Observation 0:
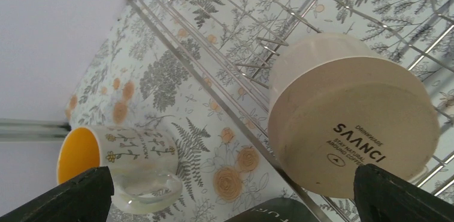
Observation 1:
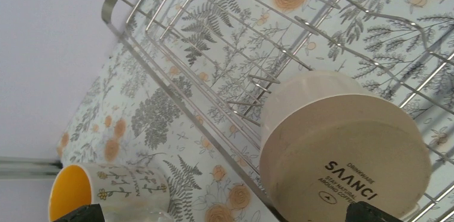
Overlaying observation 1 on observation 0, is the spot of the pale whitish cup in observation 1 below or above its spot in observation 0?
Below.

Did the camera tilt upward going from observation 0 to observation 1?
Yes.

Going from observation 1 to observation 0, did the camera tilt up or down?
Down.

